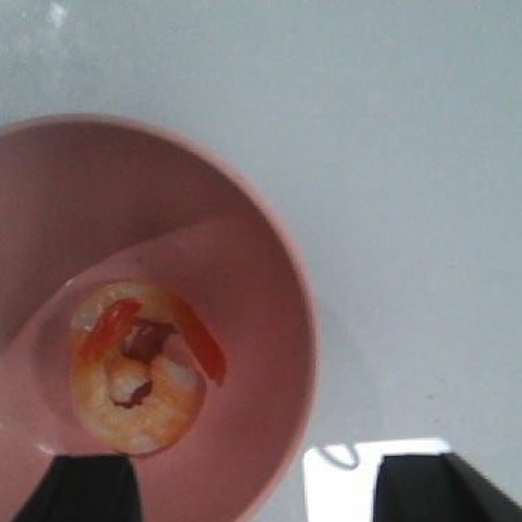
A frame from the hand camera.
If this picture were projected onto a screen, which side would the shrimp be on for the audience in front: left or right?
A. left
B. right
A
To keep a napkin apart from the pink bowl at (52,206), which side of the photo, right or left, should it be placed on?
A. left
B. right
B
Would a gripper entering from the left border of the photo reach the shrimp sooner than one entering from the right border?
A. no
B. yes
B
